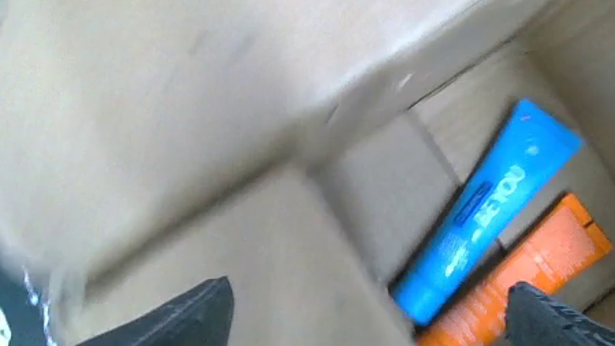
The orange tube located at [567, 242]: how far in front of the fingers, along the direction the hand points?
The approach-axis offset between the TCP and the orange tube located at [567, 242] is 12.4 cm.
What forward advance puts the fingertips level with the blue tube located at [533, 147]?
The axial distance from the jaws to the blue tube located at [533, 147] is 16.4 cm.
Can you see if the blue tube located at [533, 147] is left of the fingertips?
No
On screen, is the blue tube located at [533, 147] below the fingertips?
No.
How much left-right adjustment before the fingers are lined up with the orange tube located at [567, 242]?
The horizontal offset in the image from the tool tip to the orange tube located at [567, 242] is 12.2 cm right.
